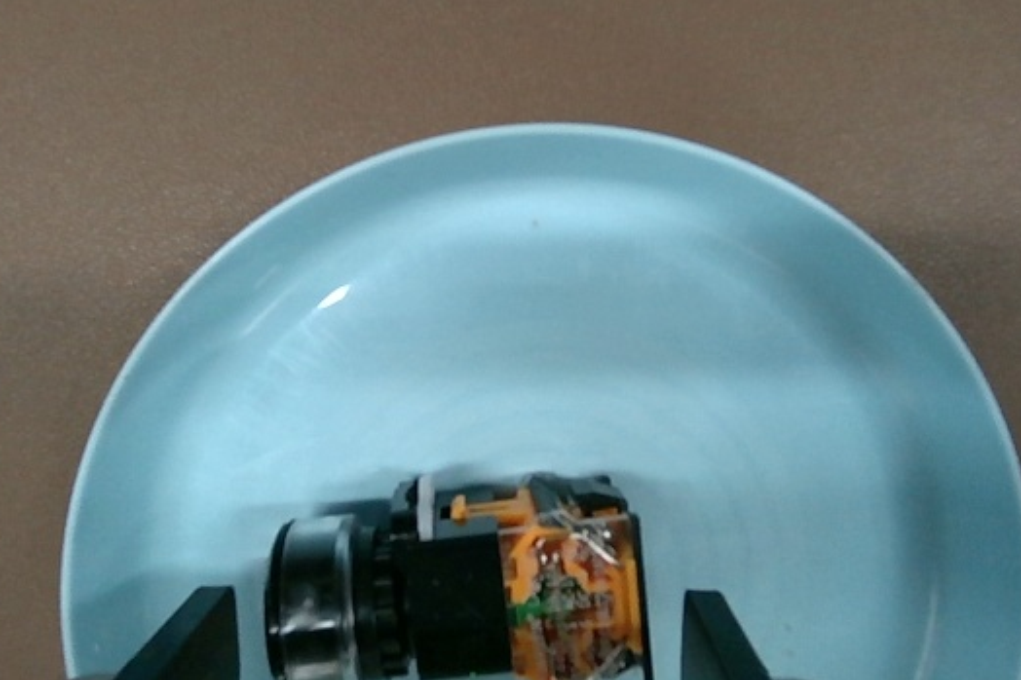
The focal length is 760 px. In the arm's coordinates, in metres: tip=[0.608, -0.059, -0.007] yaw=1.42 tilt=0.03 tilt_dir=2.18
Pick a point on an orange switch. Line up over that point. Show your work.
Orange switch: pixel (480, 612)
Going straight down, the gripper lands at: (459, 633)
Offset right in the picture ≈ 0.005 m
Offset up in the picture ≈ 0.018 m
Picture right, in the arm's axes = (cos(yaw), sin(yaw)) = (cos(1.42), sin(1.42)) = (0.150, 0.989)
Picture up, in the arm's axes = (-sin(yaw), cos(yaw)) = (-0.989, 0.150)
Move = offset right × picture right + offset up × picture up = 0.005 × (0.150, 0.989) + 0.018 × (-0.989, 0.150) = (-0.017, 0.008) m
New position = tip + move = (0.608, -0.059) + (-0.017, 0.008) = (0.591, -0.051) m
Length of the move = √((-0.017)² + 0.008²) = 0.019 m
Lined up to begin with (within 0.02 m)? 0.019 < 0.02, so yes
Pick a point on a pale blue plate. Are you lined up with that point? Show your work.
Pale blue plate: pixel (560, 320)
Going straight down, the gripper lands at: (459, 633)
Offset right in the picture ≈ 0.022 m
Offset up in the picture ≈ 0.068 m
Picture right, in the arm's axes = (cos(yaw), sin(yaw)) = (cos(1.42), sin(1.42)) = (0.150, 0.989)
Picture up, in the arm's axes = (-sin(yaw), cos(yaw)) = (-0.989, 0.150)
Move = offset right × picture right + offset up × picture up = 0.022 × (0.150, 0.989) + 0.068 × (-0.989, 0.150) = (-0.064, 0.032) m
New position = tip + move = (0.608, -0.059) + (-0.064, 0.032) = (0.544, -0.027) m
Length of the move = √((-0.064)² + 0.032²) = 0.072 m
Lined up (within 0.02 m)? 0.072 ≥ 0.02, so no
